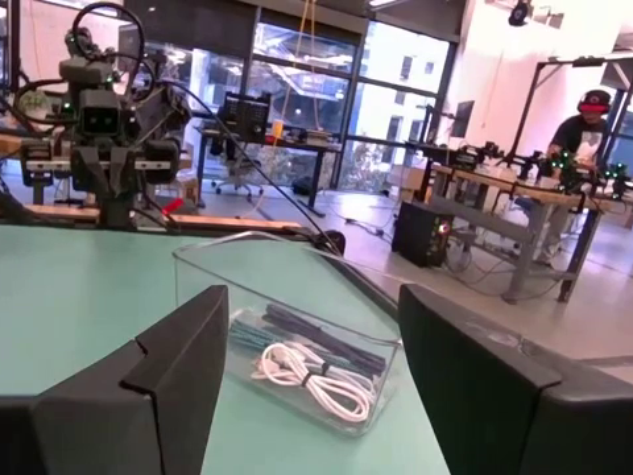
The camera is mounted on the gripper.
Question: Which of pixel column 127, row 351 and pixel column 75, row 292 is at the greater distance from the camera?
Answer: pixel column 75, row 292

Question: Am I right that pixel column 401, row 176 is closer to the camera than pixel column 522, row 191, or not? Write 1 for yes and 0 for no.
Answer: 0

Question: please estimate depth for pixel column 252, row 381
Give it in cm.
Answer: 39.2 centimeters

Question: depth from camera for pixel column 54, row 339
Give it in cm.
Answer: 38.8 centimeters

